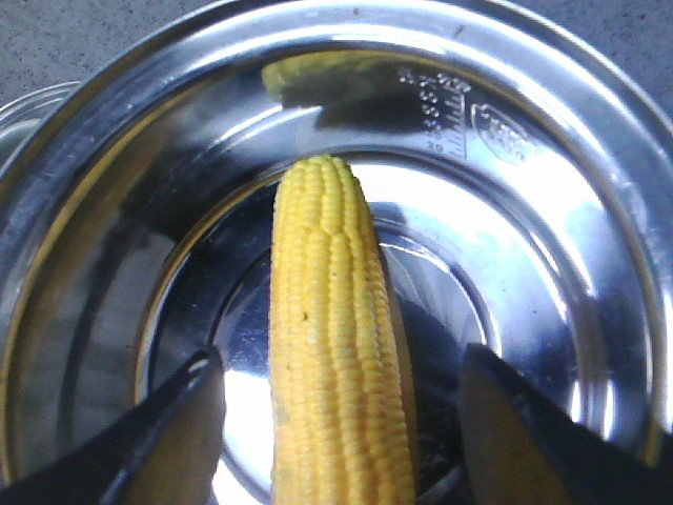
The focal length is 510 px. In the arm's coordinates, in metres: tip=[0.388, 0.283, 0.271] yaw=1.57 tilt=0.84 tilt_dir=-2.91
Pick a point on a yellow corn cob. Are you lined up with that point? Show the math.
Yellow corn cob: at (330, 346)
Spot straight below the gripper: (381, 408)
Error right in the image ≈ -0.014 m
Error up in the image ≈ 0.018 m
Image right, in the arm's axes = (cos(yaw), sin(yaw)) = (cos(1.57), sin(1.57)) = (0.001, 1.000)
Image up, in the arm's axes = (-sin(yaw), cos(yaw)) = (-1.000, 0.001)
Move = error right × image right + error up × image up = -0.014 × (0.001, 1.000) + 0.018 × (-1.000, 0.001) = (-0.018, -0.014) m
Goal = tip + move = (0.388, 0.283) + (-0.018, -0.014) = (0.370, 0.269) m
Distance to move = √((-0.018)² + (-0.014)²) = 0.023 m
Lined up (within 0.02 m)? 0.023 ≥ 0.02, so no
